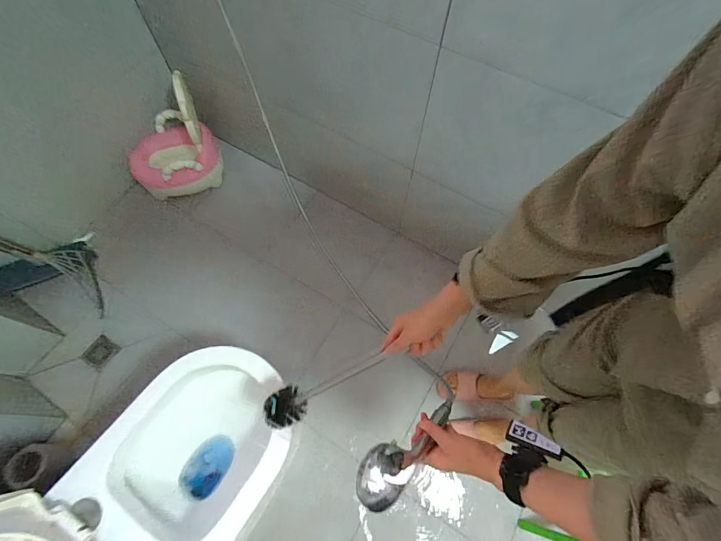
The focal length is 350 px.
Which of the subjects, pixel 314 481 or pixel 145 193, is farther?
pixel 145 193

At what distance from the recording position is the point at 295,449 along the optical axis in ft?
3.688

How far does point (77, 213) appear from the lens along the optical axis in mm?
1449

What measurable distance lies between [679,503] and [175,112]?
1.761 meters

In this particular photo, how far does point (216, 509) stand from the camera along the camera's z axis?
2.894 feet

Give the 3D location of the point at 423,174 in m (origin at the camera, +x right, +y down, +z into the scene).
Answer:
(0.202, -0.306, 1.117)

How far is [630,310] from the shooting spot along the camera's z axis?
0.536 meters

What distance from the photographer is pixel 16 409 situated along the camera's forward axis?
3.451 feet

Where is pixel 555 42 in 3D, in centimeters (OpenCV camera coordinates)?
(37.7, -43.9, 67.4)

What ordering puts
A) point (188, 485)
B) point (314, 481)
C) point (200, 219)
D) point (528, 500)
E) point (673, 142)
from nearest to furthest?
point (673, 142) → point (528, 500) → point (188, 485) → point (314, 481) → point (200, 219)

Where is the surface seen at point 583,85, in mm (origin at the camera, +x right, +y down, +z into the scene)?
(442, -366, 694)

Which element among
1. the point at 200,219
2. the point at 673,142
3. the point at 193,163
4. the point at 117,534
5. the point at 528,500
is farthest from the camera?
the point at 200,219

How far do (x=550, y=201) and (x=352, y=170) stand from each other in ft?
2.915

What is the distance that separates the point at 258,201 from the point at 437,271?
3.018ft

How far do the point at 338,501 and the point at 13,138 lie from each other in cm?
160.9

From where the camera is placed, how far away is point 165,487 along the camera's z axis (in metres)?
0.847

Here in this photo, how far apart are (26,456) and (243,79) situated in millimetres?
1336

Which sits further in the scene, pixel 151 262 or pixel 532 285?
pixel 151 262

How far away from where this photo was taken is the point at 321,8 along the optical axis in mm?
813

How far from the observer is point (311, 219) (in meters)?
1.289

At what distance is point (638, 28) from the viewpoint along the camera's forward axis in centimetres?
52.9

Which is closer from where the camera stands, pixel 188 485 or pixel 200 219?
pixel 188 485

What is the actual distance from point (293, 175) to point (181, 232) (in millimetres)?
690
